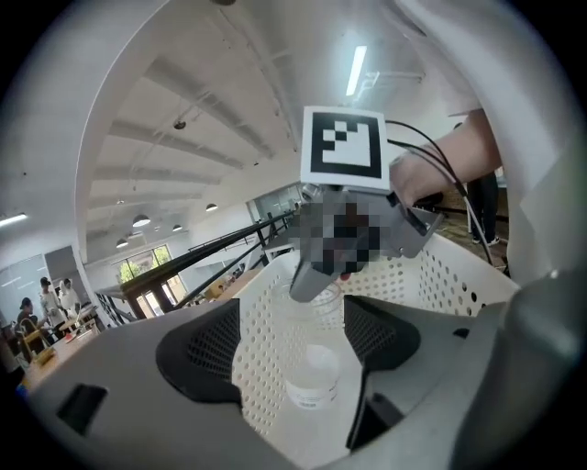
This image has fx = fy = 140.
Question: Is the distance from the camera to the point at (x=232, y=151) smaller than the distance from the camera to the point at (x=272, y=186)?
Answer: yes

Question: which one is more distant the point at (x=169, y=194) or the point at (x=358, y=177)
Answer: point at (x=169, y=194)

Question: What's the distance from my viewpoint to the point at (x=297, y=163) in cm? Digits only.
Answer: 576

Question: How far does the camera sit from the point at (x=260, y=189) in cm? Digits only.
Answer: 604

